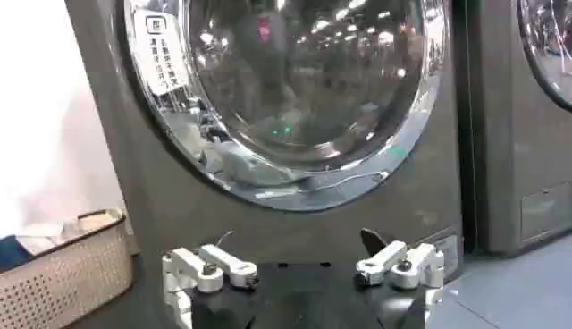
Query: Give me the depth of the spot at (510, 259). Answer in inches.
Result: Maybe 28.6 inches.
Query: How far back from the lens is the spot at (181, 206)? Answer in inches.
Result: Somewhere near 18.0 inches.
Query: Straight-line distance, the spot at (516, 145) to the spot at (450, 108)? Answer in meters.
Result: Around 0.192 meters.
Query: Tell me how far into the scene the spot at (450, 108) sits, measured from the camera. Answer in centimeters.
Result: Its depth is about 64.5 centimeters.
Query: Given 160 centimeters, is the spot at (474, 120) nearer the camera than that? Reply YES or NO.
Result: YES
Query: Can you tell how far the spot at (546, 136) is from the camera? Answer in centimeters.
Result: Its depth is about 70.4 centimeters.
